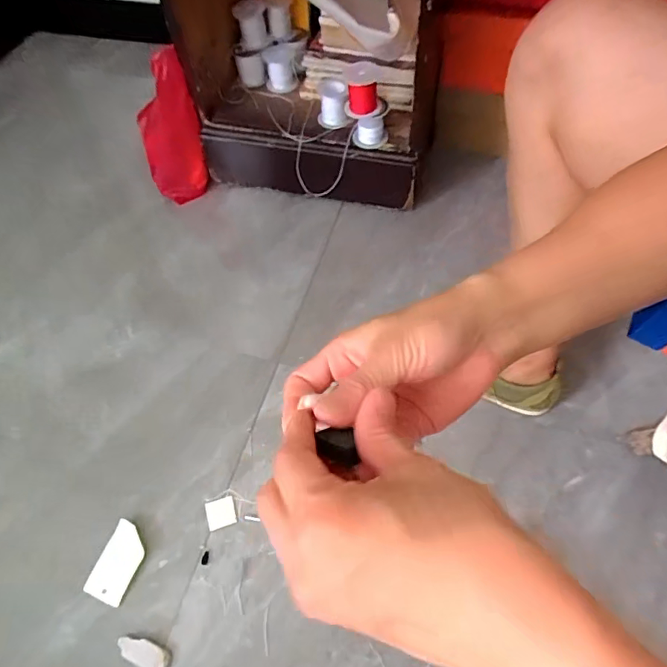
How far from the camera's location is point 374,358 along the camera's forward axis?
248 millimetres

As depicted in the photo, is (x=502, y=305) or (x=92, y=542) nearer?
(x=502, y=305)

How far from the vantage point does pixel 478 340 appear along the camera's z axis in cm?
26.6

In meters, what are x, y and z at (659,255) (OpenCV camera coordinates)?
(0.191, -0.046, 0.290)

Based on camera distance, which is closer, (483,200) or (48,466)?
(48,466)

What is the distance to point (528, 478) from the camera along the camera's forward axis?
633mm

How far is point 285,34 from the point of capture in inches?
34.10

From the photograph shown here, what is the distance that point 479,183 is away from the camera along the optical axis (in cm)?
91.0

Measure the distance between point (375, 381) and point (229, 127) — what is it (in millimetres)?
725

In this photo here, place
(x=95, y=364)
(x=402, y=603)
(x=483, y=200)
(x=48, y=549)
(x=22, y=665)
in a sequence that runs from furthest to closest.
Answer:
(x=483, y=200), (x=95, y=364), (x=48, y=549), (x=22, y=665), (x=402, y=603)

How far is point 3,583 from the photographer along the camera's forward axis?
59.8 centimetres

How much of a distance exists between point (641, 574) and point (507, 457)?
18.6cm

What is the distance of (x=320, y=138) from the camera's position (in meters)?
0.804

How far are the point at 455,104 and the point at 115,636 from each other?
2.984 ft

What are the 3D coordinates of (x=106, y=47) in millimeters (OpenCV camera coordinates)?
(-582, -735, 1271)

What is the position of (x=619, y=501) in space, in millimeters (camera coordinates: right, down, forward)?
(352, 207, 609)

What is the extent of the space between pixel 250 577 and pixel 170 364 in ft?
1.041

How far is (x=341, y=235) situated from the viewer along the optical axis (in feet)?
2.788

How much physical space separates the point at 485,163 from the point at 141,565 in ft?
2.869

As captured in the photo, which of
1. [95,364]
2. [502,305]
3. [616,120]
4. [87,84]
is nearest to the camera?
[502,305]

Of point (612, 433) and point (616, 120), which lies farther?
point (612, 433)

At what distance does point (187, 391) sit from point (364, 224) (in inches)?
15.99

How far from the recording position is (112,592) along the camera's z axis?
0.583 metres
